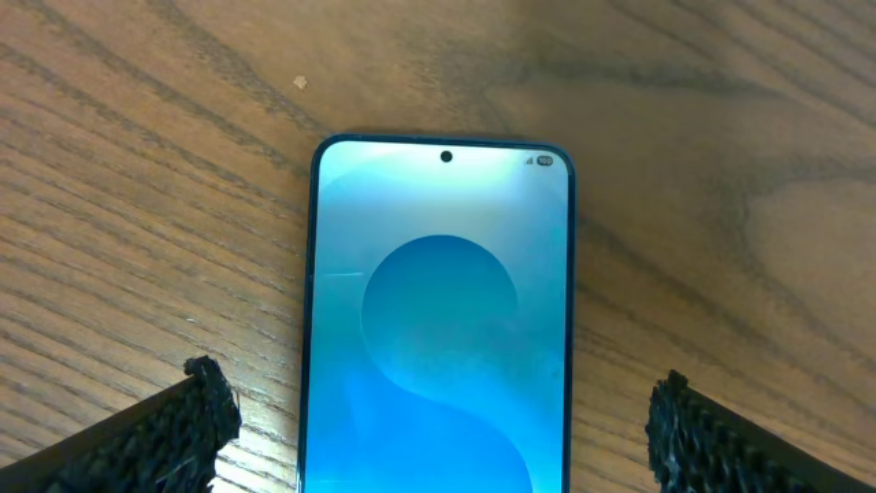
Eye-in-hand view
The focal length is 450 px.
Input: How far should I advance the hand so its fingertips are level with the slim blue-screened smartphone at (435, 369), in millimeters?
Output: about 27 millimeters
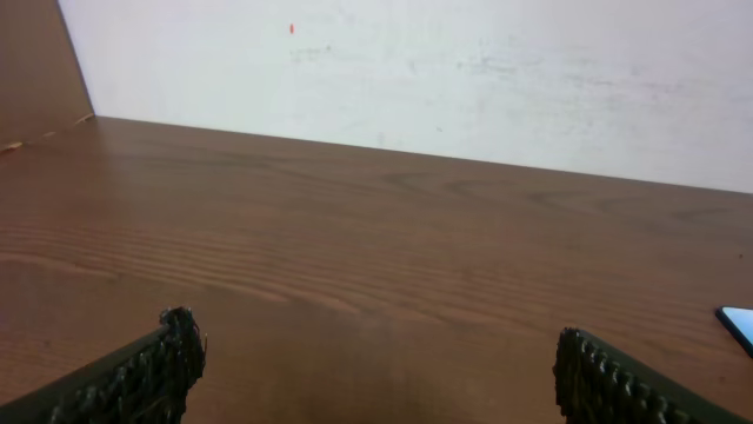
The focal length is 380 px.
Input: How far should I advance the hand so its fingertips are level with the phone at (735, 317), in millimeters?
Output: about 196 millimeters
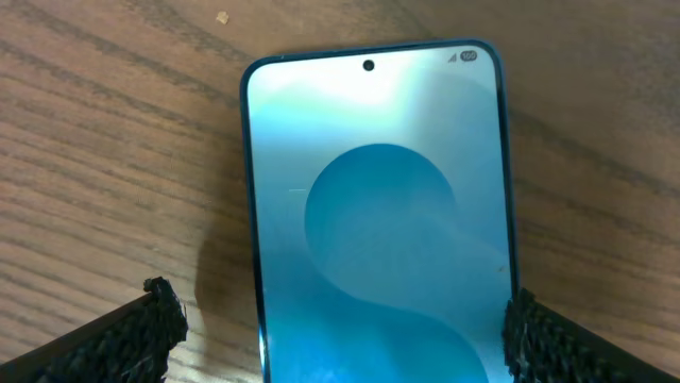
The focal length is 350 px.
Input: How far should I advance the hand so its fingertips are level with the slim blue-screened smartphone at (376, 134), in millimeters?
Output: about 25 millimeters
